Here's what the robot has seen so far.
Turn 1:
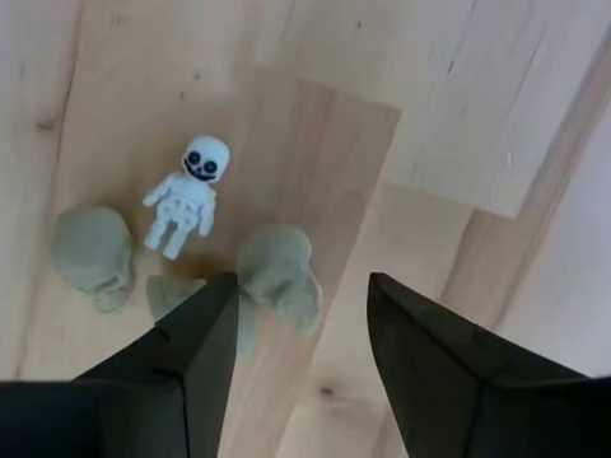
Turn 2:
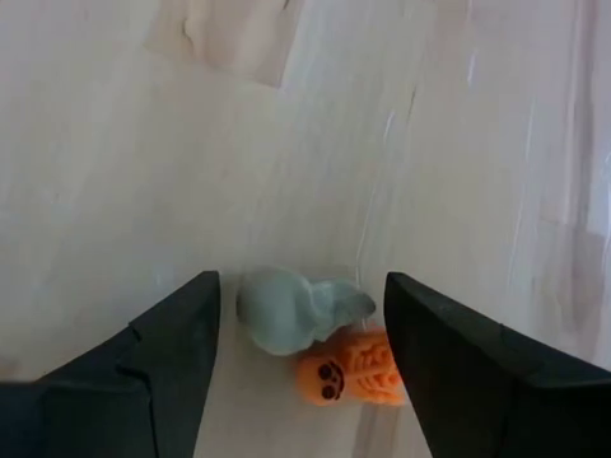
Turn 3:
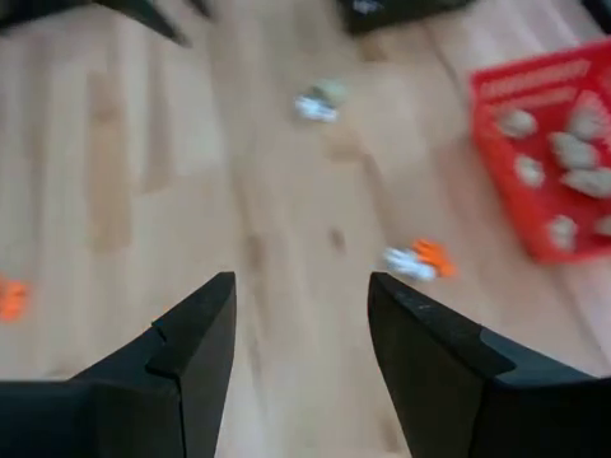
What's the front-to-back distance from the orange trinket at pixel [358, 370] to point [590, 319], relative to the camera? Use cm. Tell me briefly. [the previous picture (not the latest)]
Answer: Just about 2.7 cm.
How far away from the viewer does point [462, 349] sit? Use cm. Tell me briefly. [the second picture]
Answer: About 7.5 cm.
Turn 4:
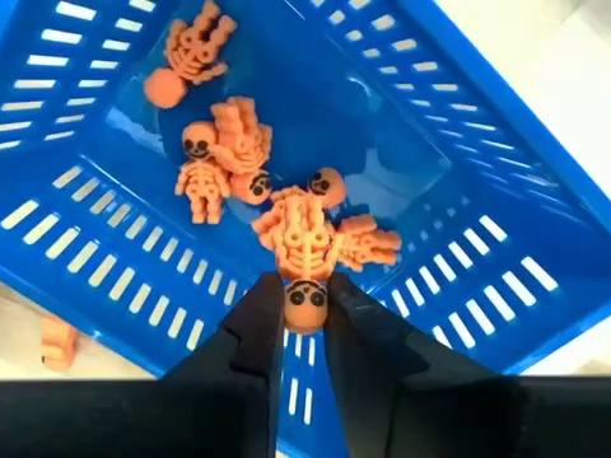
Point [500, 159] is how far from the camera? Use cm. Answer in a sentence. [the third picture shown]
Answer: The camera is 30.2 cm from point [500, 159].
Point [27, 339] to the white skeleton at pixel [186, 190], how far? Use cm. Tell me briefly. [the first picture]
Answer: Straight line: 7.8 cm.
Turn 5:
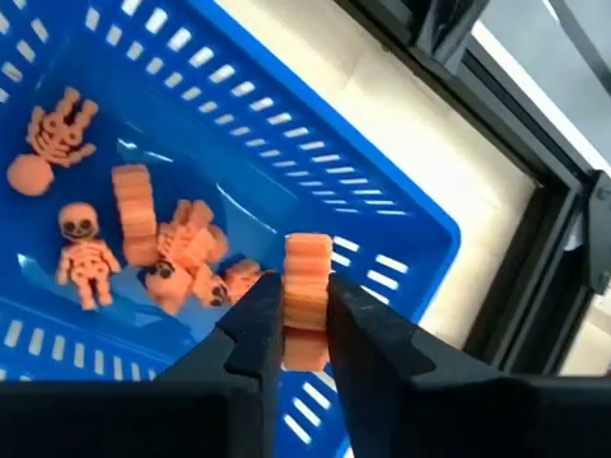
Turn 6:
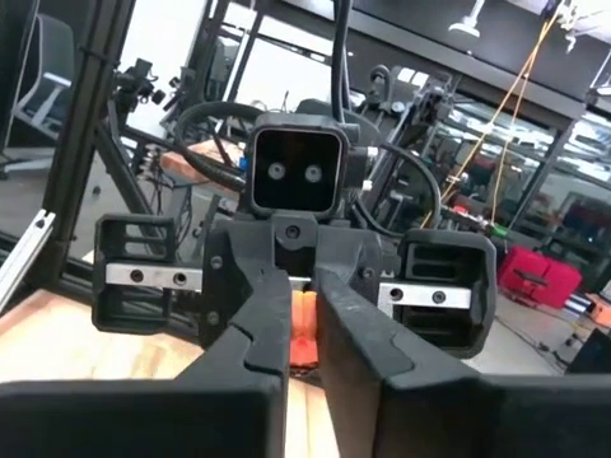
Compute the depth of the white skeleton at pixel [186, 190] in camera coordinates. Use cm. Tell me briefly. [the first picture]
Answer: About 10.5 cm from the camera.
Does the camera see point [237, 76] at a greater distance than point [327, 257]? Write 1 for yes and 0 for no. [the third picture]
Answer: 1
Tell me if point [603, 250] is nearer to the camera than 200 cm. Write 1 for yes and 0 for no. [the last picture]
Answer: 0
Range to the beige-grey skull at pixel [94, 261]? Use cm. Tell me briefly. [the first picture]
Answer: Close to 10.4 cm.
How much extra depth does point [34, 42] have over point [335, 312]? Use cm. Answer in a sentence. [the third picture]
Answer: Point [34, 42] sits 15.2 cm further back.
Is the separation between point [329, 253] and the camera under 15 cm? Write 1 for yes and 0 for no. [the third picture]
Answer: 0
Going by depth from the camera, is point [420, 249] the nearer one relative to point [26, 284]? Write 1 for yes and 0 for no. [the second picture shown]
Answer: 0
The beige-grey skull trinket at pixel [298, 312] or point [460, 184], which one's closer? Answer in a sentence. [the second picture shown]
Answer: The beige-grey skull trinket at pixel [298, 312] sits closer.
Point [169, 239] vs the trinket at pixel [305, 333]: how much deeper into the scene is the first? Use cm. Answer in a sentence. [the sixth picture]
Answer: I'd say 9.2 cm.
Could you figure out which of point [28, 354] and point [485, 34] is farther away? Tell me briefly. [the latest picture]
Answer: Looks like point [485, 34].
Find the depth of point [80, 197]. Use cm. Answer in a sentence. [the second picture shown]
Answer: It's roughly 10.8 cm from the lens.
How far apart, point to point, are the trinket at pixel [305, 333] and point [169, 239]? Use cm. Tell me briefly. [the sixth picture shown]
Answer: Around 11.4 cm, point to point.
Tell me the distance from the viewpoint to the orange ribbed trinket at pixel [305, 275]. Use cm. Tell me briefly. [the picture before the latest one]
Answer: 10.0 cm, roughly.
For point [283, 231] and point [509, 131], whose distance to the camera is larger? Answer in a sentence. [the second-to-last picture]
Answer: It's point [509, 131].
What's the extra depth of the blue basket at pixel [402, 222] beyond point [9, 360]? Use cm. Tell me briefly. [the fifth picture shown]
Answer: Looks like 4.5 cm.
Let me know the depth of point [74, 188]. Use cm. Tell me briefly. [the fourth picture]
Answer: Depth: 13.6 cm.
